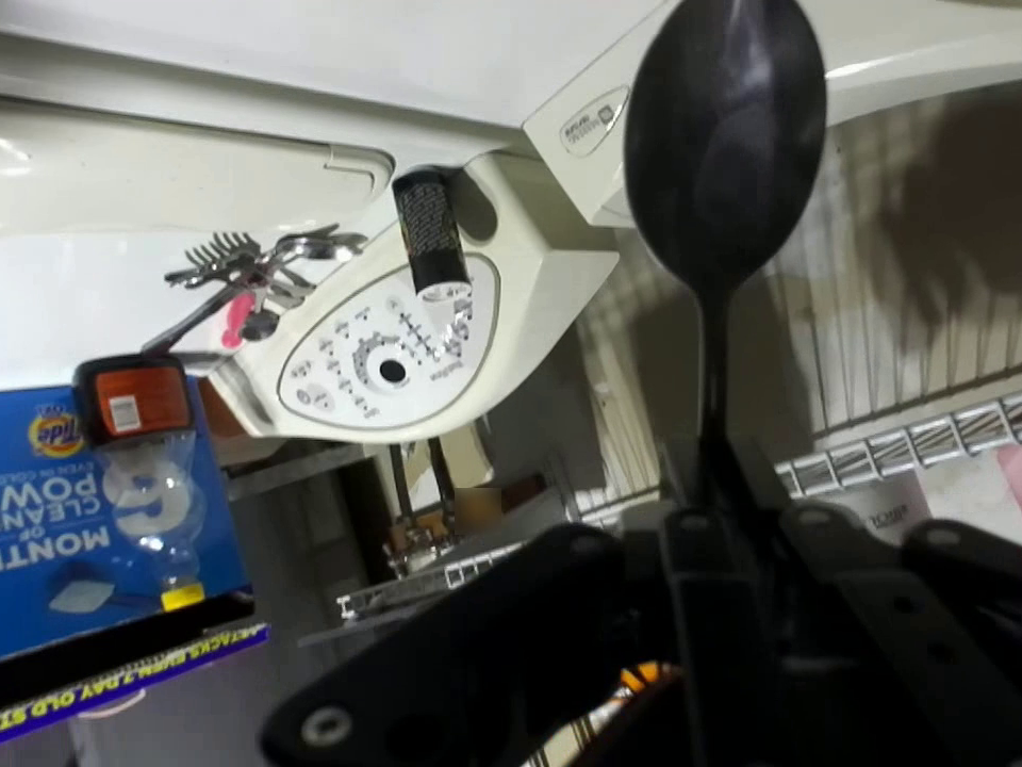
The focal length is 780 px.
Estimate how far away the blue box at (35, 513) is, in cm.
73.4
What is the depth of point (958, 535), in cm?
12.0
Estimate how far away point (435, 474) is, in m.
1.239
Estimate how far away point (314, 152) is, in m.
0.496
